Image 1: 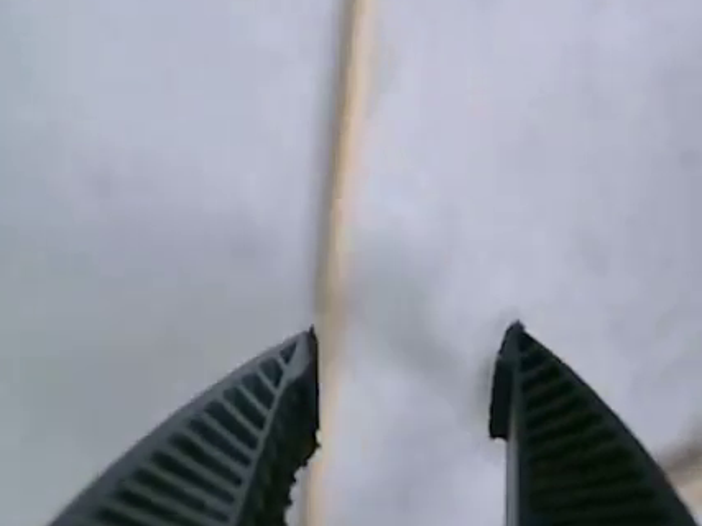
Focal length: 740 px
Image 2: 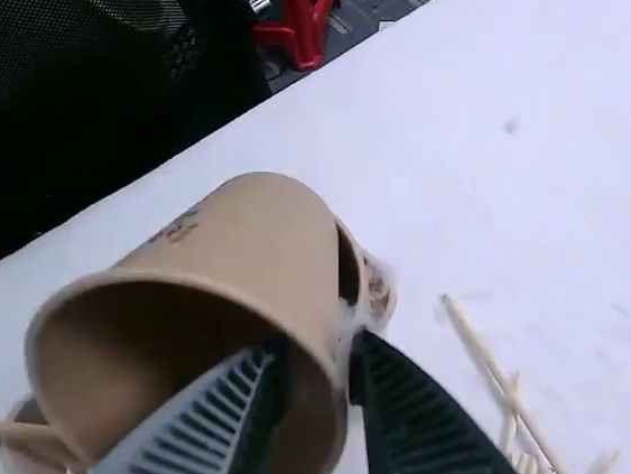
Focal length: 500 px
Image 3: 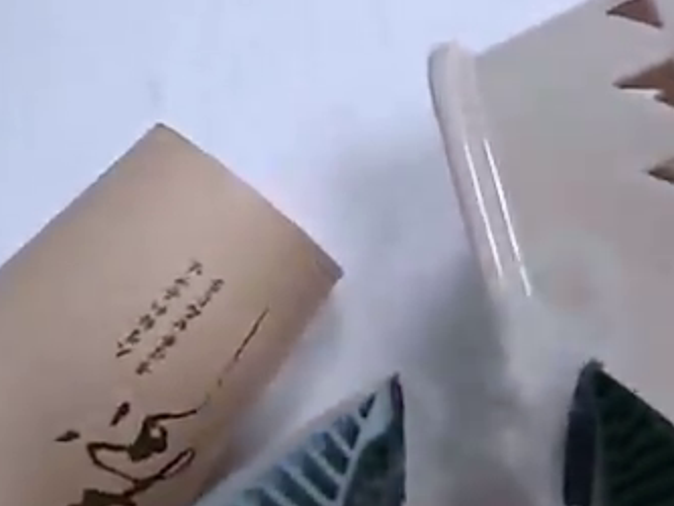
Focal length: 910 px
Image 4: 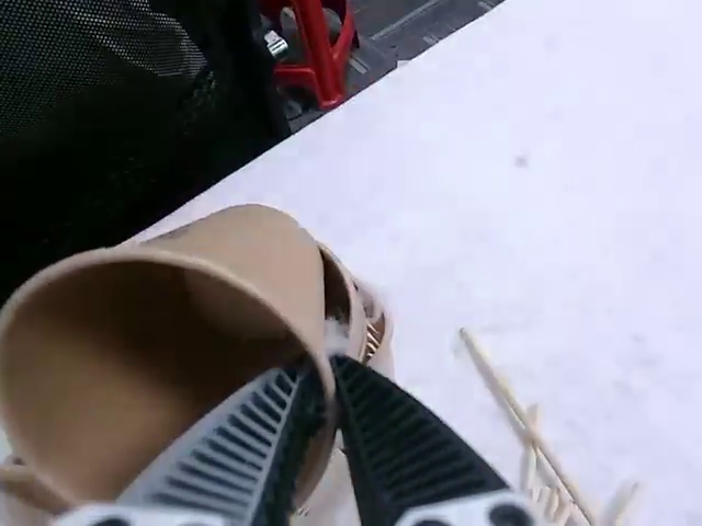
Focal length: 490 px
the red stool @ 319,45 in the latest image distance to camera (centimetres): 129
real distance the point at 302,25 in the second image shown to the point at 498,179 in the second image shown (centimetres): 111
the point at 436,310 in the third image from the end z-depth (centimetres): 35
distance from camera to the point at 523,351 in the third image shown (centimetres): 15
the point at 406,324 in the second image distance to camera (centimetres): 35
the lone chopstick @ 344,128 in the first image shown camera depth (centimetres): 14
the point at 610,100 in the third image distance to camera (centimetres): 16
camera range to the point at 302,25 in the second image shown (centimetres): 135
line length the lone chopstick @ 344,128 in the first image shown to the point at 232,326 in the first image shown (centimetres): 5
